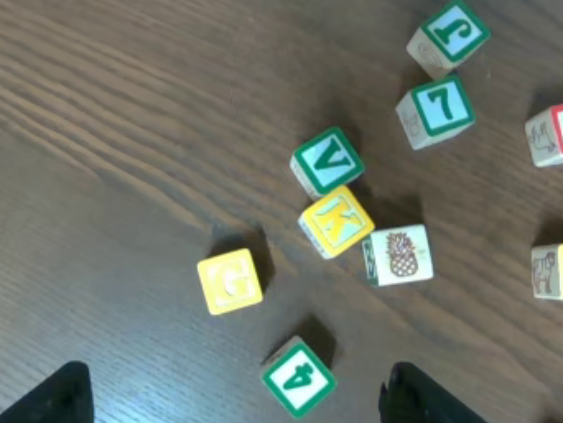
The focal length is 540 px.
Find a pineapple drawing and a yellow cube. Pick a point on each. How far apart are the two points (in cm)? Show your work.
Pineapple drawing: at (399, 244), depth ≈ 29.1 cm
Yellow cube: at (336, 223), depth ≈ 29.4 cm
Difference in the image plane ≈ 3.5 cm
Depth difference = 29.4 - 29.1 = 0.3 cm
Total distance = sqrt(difference in the image plane^2 + depth difference^2) = sqrt(3.5^2 + 0.3^2) = 3.5 cm
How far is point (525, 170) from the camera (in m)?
0.32
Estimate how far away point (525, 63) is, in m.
0.33
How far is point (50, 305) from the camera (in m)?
0.33
